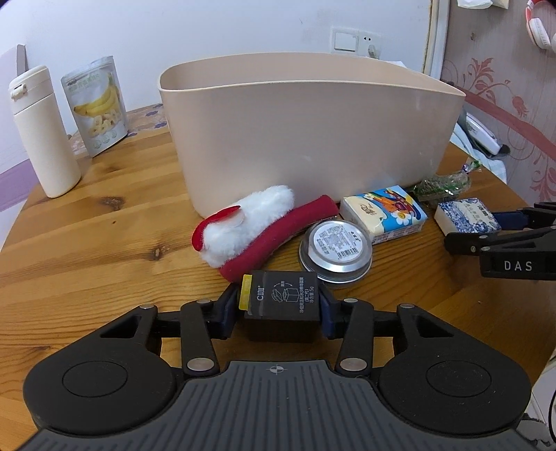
(1) Tell me if the beige plastic basket at (336,126) is up or down from the black box at (282,312) in this photo.
Solution: up
(2) For grasp planning: is the width of the black box at (282,312) less than 20 mm? Write 1 for yes and 0 for no.
Solution: 0
